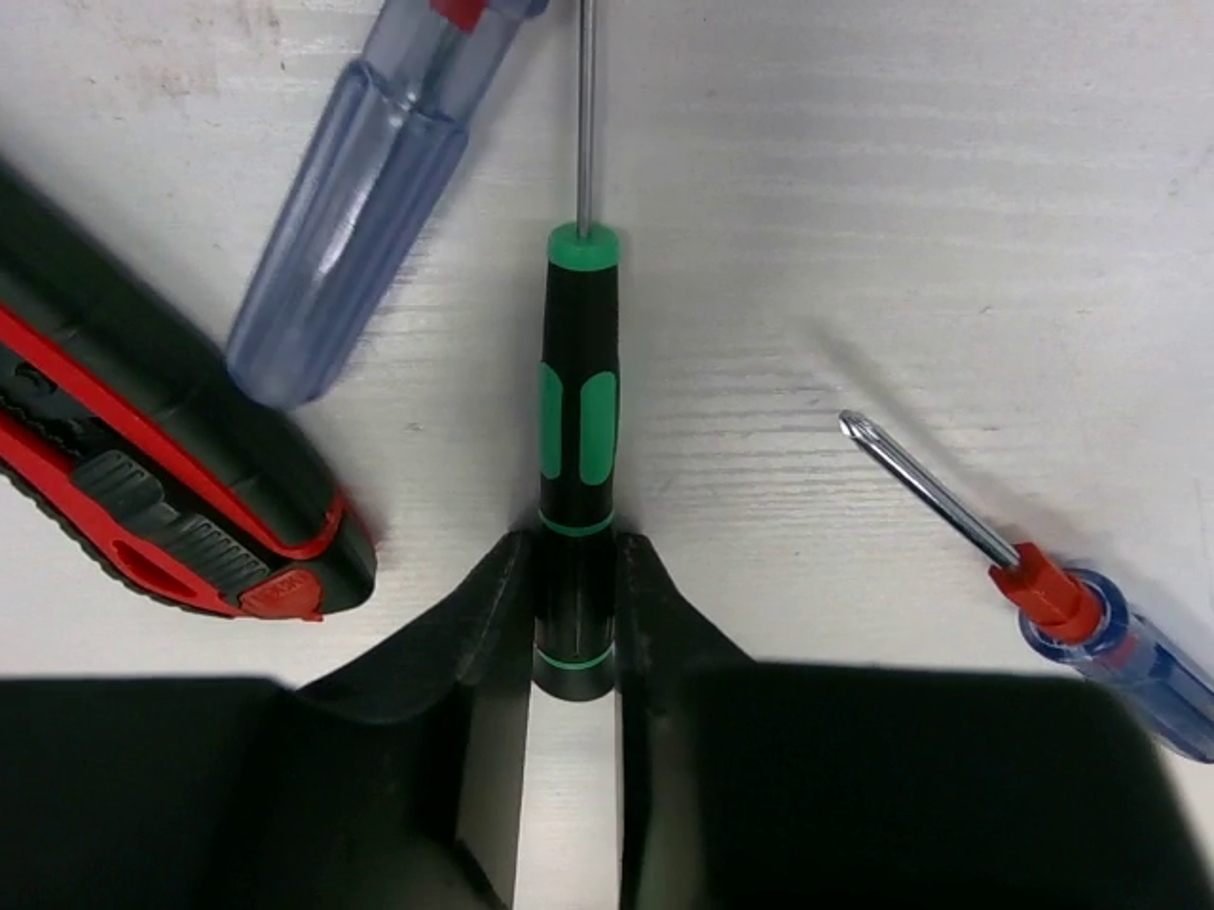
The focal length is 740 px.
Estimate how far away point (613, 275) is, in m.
0.107
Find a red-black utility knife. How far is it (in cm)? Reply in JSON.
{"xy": [186, 484], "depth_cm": 11.3}
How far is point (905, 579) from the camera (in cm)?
15.7
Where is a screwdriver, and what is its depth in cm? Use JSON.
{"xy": [579, 370], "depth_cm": 11.0}
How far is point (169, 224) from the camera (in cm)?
10.3
